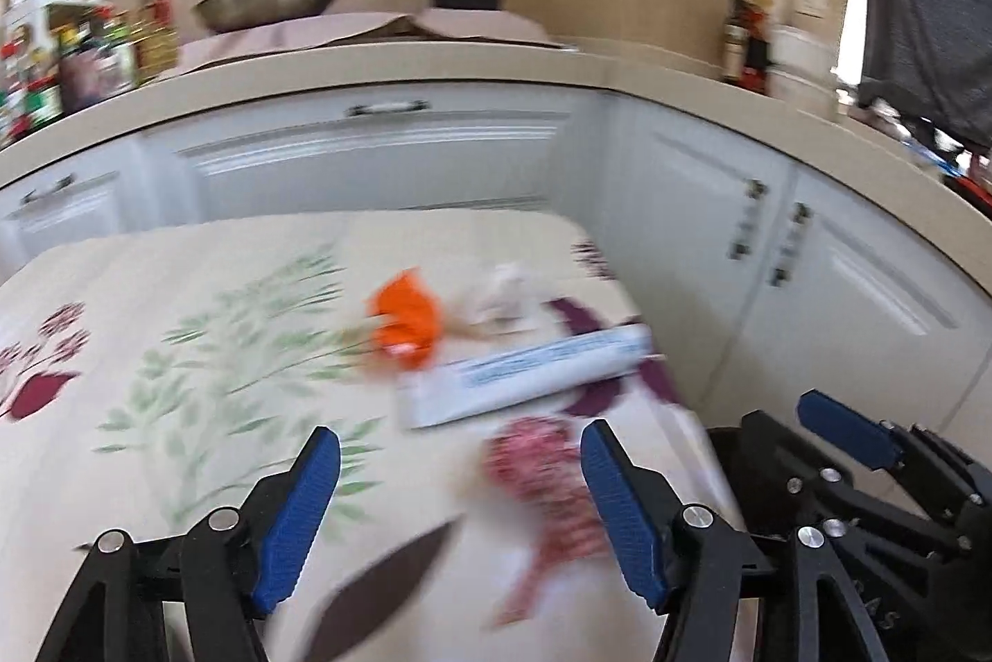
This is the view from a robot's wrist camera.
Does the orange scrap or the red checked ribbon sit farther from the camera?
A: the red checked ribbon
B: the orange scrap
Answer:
B
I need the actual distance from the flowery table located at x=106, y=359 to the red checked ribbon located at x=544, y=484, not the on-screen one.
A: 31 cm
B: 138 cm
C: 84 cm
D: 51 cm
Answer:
A
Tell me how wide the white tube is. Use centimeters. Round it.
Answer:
3 cm.
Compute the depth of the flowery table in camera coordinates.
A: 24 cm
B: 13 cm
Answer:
A
